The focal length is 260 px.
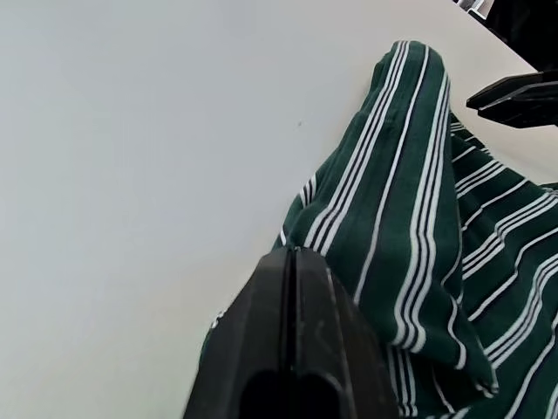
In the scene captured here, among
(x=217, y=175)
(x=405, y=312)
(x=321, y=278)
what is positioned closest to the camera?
(x=321, y=278)

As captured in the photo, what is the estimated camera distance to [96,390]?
0.280 feet

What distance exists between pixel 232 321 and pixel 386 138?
138mm

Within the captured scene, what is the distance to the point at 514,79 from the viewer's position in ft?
0.615

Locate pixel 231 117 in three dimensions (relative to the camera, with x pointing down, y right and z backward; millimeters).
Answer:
(-67, -32, -162)

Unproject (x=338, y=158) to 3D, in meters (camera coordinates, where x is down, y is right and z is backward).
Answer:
(-0.038, 0.030, -0.147)

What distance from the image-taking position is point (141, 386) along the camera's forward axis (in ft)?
0.296

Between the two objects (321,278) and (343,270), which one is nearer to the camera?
(321,278)

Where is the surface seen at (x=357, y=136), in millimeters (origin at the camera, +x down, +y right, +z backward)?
(-53, 44, -156)

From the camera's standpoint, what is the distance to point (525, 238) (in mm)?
164

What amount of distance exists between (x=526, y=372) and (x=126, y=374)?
0.178 meters

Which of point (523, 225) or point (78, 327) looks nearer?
point (78, 327)

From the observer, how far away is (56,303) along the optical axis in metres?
0.093

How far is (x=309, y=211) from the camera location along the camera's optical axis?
0.121 metres

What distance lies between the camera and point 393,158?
14.3 centimetres

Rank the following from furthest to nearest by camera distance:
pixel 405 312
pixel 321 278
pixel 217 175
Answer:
pixel 217 175, pixel 405 312, pixel 321 278

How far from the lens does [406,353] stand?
99 mm

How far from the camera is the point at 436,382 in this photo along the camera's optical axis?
100 mm

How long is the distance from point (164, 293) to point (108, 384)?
3.3 centimetres

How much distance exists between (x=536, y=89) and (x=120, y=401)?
28.9 centimetres

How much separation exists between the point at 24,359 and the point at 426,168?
185 mm

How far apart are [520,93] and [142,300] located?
0.258m

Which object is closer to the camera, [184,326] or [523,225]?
[184,326]
